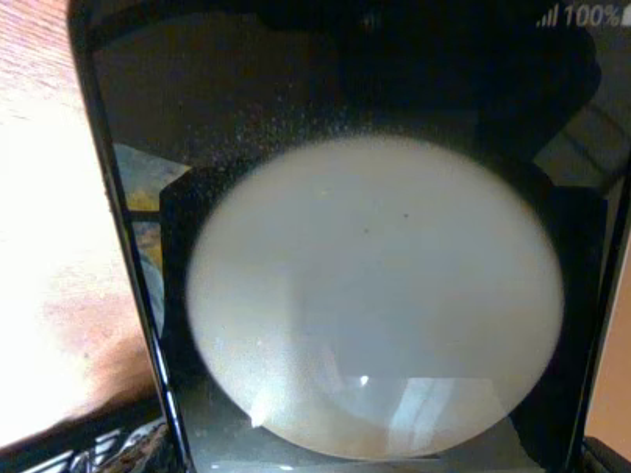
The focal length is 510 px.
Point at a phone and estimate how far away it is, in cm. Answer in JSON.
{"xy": [375, 155], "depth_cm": 6.9}
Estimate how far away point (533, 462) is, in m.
0.092
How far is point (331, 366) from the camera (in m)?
0.083
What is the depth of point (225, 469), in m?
0.094
